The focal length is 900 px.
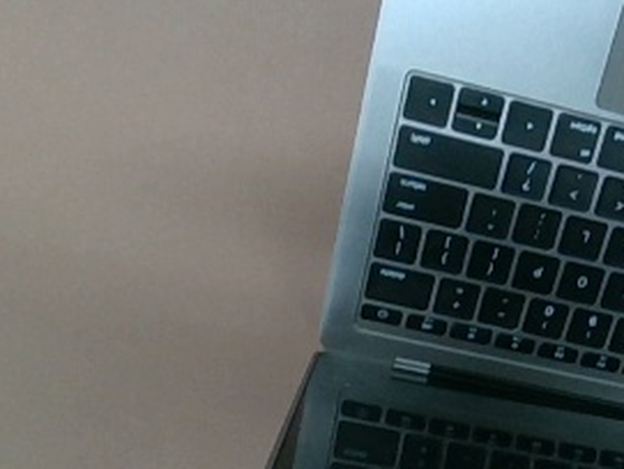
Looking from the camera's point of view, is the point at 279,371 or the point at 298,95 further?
the point at 279,371

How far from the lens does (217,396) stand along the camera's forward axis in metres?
0.389

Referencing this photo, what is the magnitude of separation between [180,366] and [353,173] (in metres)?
0.113

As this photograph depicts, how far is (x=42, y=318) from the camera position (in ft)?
1.273

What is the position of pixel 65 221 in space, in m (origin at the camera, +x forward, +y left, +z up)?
(0.374, 0.095, 0.003)

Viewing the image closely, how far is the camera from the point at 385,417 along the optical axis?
0.313 m

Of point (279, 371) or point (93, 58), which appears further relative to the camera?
point (279, 371)

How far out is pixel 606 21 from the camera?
31.9 centimetres

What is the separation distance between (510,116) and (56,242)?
18.5cm

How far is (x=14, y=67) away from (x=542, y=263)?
20.9 cm

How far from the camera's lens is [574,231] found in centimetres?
34.2

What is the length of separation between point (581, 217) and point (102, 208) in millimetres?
187

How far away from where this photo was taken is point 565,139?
33.2 centimetres

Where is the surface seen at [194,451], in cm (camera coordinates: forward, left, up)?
(39.9, 5.2, -9.7)

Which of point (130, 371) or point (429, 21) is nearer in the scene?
point (429, 21)

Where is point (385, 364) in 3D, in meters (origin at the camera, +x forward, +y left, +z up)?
(0.370, -0.031, -0.054)

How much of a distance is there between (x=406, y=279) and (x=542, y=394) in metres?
0.077

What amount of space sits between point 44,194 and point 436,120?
155 millimetres

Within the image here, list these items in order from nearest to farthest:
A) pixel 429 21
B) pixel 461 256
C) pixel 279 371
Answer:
pixel 429 21 → pixel 461 256 → pixel 279 371

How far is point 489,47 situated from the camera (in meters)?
0.328

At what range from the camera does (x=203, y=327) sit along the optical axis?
1.248 ft

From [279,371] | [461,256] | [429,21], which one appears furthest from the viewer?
[279,371]

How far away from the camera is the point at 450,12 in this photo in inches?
12.86
